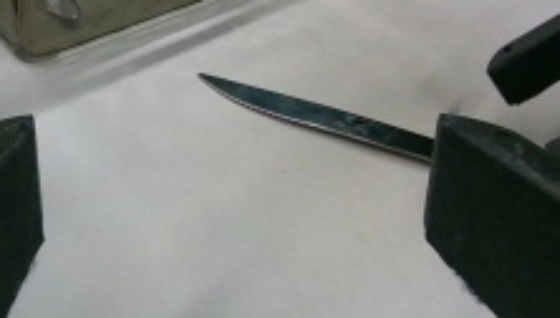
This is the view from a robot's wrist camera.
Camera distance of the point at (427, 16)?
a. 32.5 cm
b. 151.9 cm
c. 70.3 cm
a. 32.5 cm
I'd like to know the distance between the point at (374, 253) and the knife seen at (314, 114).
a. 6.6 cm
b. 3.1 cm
a. 6.6 cm
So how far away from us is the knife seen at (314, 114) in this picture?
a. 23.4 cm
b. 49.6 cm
a. 23.4 cm
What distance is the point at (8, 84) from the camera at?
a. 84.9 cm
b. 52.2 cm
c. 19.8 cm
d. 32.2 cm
c. 19.8 cm
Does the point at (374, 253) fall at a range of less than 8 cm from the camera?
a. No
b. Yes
a. No
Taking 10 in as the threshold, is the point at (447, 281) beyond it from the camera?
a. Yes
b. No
b. No
